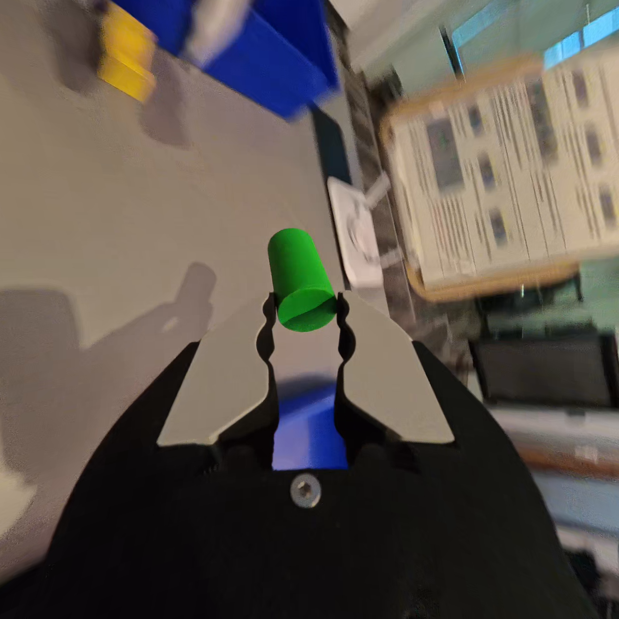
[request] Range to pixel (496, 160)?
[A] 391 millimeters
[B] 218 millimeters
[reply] [A] 391 millimeters
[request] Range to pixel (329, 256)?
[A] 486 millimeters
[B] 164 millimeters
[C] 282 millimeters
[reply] [A] 486 millimeters
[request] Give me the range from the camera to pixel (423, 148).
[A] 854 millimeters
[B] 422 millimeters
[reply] [B] 422 millimeters
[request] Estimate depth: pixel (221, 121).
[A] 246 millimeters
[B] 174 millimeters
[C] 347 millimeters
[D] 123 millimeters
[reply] [C] 347 millimeters
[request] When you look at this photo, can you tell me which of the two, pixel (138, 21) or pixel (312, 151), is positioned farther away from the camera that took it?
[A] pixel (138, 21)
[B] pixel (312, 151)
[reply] [B] pixel (312, 151)
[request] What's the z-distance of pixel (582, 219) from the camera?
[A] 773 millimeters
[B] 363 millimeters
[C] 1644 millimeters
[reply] [B] 363 millimeters
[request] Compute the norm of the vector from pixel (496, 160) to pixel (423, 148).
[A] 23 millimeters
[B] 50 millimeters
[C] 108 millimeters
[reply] [C] 108 millimeters
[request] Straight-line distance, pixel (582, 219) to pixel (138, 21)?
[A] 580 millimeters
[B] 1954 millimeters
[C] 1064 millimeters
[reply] [A] 580 millimeters
